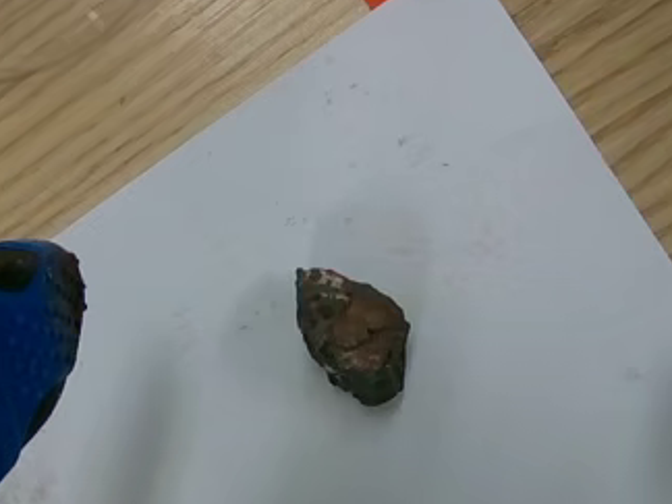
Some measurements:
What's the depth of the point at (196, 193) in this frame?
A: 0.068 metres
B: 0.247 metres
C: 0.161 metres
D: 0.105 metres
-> C
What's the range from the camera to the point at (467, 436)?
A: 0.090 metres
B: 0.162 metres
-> B
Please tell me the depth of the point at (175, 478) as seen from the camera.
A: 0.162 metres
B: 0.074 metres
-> A
